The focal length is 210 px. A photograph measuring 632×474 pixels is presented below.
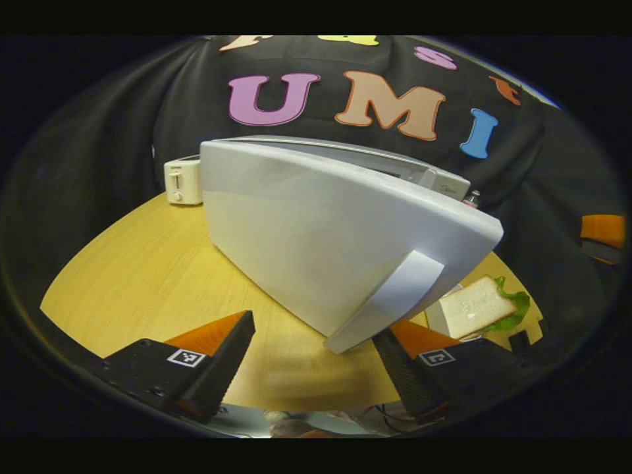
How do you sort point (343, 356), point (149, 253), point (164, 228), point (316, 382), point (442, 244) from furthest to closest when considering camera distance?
1. point (164, 228)
2. point (149, 253)
3. point (343, 356)
4. point (316, 382)
5. point (442, 244)

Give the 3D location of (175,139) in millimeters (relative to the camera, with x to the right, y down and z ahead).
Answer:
(-512, -411, 563)

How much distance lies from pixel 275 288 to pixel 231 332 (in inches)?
5.36

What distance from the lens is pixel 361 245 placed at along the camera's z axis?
12.5cm

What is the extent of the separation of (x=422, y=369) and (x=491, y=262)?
0.65 m

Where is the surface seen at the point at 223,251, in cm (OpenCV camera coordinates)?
(-15.4, 2.8, 32.4)

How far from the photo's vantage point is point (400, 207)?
3.81 inches

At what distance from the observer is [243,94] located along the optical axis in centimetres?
50.0

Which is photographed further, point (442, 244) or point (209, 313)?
point (209, 313)

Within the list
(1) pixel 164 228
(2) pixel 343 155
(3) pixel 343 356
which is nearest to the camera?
(3) pixel 343 356

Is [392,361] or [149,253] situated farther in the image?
[149,253]

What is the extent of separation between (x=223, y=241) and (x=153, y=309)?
0.536 ft

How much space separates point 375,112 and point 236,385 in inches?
29.75

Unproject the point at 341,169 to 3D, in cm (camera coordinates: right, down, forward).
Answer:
(1.5, -4.4, 11.4)

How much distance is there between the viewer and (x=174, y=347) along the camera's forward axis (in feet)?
0.23

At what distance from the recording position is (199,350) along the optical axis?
0.259ft

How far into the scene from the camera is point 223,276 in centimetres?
30.5

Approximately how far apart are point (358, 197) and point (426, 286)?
2.53 inches

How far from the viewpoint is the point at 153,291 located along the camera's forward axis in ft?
0.80

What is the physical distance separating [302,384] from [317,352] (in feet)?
0.17

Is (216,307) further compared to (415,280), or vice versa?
(216,307)

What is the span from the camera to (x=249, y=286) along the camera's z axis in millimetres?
292

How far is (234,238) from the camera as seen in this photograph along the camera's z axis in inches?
10.38
